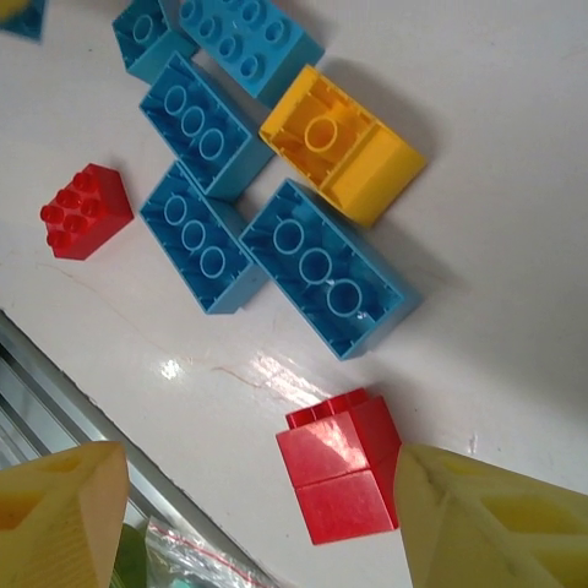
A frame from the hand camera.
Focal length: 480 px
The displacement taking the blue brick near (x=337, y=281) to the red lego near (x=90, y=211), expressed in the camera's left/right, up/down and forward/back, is 11.4 centimetres left, 3.8 centimetres up and 7.3 centimetres forward.
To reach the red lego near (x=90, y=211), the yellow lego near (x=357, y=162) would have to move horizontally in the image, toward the left.
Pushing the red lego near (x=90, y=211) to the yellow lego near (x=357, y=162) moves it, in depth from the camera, closer
